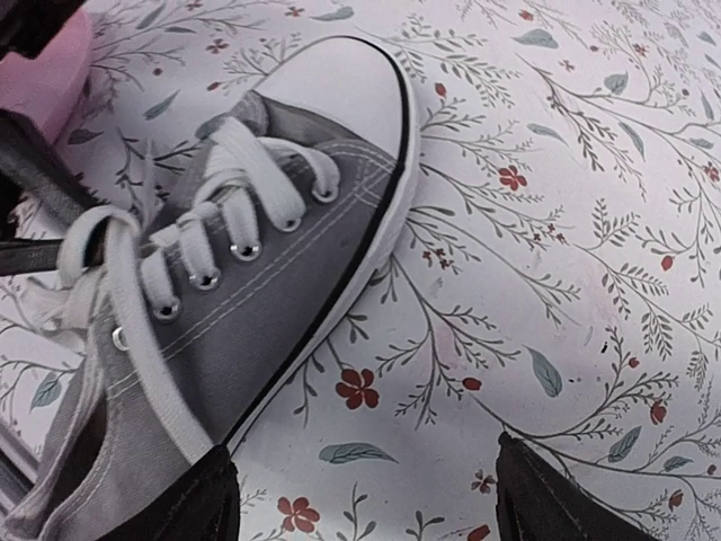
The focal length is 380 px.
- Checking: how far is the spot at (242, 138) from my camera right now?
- The spot at (242, 138) lies at roughly 0.118m from the camera.
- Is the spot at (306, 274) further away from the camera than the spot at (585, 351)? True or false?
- False
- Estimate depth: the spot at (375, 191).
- The depth of the spot at (375, 191) is 0.140m.
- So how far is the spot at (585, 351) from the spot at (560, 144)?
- Taking depth into account, the spot at (585, 351) and the spot at (560, 144) are 0.108m apart.
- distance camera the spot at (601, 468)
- Seen from the camera, the spot at (601, 468) lies at a depth of 0.141m.
